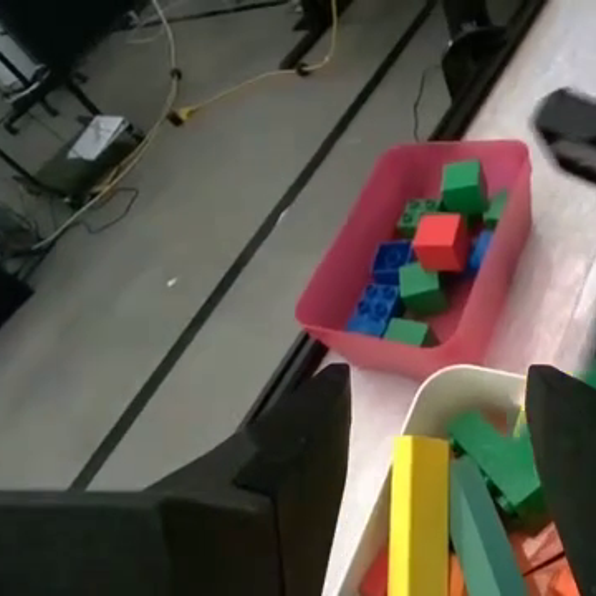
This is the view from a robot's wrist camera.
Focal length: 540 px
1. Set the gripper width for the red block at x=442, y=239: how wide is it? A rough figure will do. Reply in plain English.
I'd say 4 centimeters.
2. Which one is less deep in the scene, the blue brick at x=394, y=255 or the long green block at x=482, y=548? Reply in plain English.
Going with the long green block.
